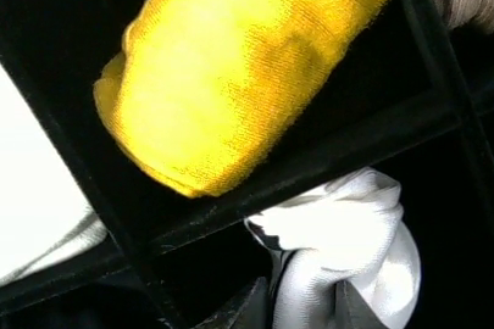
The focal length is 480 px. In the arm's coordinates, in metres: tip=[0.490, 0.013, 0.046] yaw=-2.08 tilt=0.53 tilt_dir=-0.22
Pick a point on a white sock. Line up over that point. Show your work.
White sock: at (5, 213)
Where the gripper would land: (300, 292)
Error right in the image ≈ -0.087 m
Error up in the image ≈ 0.026 m
Image right, in the arm's axes = (cos(yaw), sin(yaw)) = (cos(-2.08), sin(-2.08)) = (-0.487, -0.873)
Image up, in the arm's axes = (-sin(yaw), cos(yaw)) = (0.873, -0.487)
Move = error right * image right + error up * image up = -0.087 * (-0.487, -0.873) + 0.026 * (0.873, -0.487) = (0.065, 0.063) m
Goal = tip + move = (0.490, 0.013) + (0.065, 0.063) = (0.555, 0.076) m
Length of the move = sqrt(0.065^2 + 0.063^2) = 0.091 m
Lined up before moving (within 0.02 m)? 0.091 >= 0.02, so no
